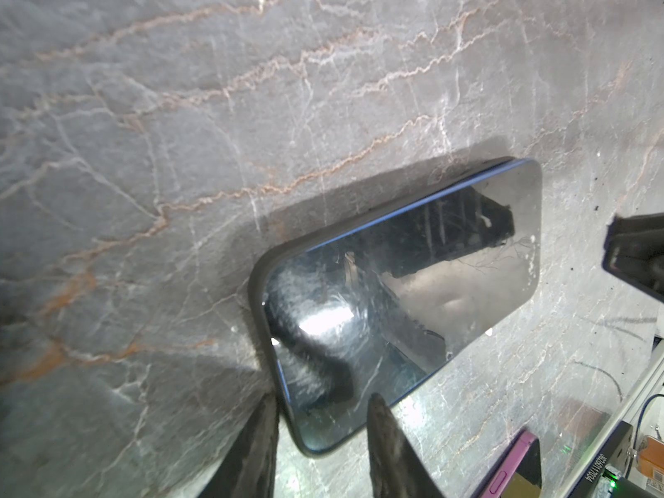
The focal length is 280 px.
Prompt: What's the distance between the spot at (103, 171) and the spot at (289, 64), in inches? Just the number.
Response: 2.3

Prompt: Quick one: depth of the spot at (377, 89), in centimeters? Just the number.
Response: 10.2

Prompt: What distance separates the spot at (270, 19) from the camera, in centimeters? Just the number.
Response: 7.8

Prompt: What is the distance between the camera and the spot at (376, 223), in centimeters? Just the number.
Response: 9.5

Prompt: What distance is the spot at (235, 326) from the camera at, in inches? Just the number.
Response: 3.4

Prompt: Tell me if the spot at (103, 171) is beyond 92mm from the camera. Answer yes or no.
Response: No

